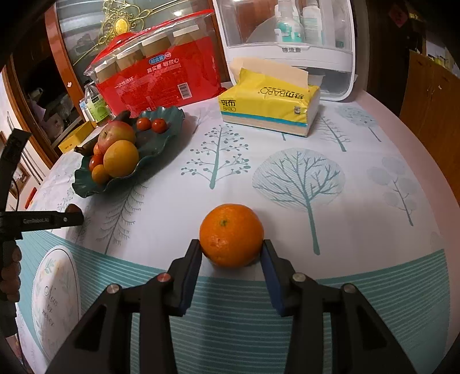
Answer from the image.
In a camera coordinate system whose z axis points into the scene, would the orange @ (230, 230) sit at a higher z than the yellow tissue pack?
No.

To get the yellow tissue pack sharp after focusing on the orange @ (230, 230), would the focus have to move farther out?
Yes.

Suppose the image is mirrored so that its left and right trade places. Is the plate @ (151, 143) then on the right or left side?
Right.

